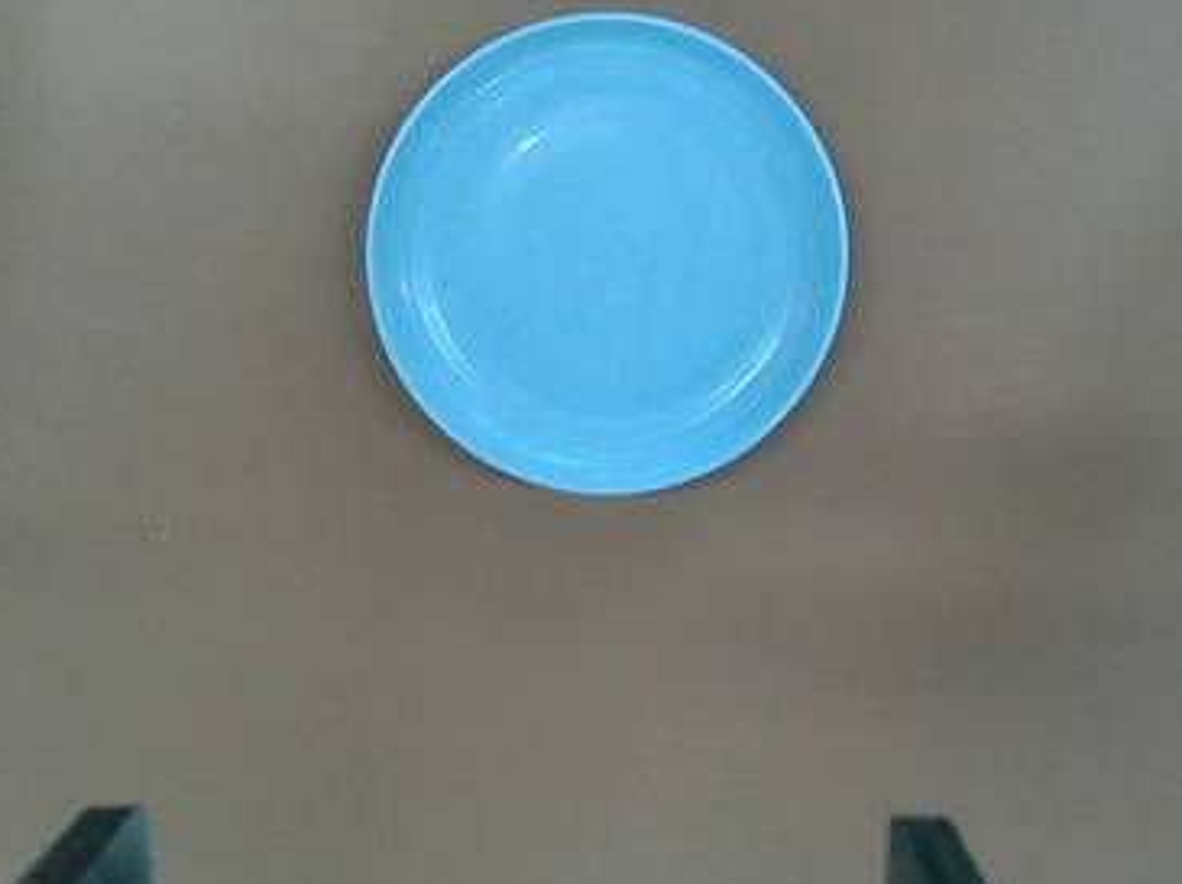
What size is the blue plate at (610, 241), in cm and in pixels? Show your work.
Physical size ≈ 20.0 cm
Edges: (607, 14), (607, 493)
Apparent size = 493 − 14 = 479 px
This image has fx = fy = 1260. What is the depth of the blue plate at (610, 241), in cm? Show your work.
Depth = focal length × physical size / apparent size = 1260 × 20.0 / 479 = 52.6 cm
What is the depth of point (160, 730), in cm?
58.4
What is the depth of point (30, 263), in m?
0.544
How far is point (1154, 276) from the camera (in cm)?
54.0
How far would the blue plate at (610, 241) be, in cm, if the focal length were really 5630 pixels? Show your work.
Depth = focal length × physical size / apparent size = 5630 × 20.0 / 479 = 235.1 cm
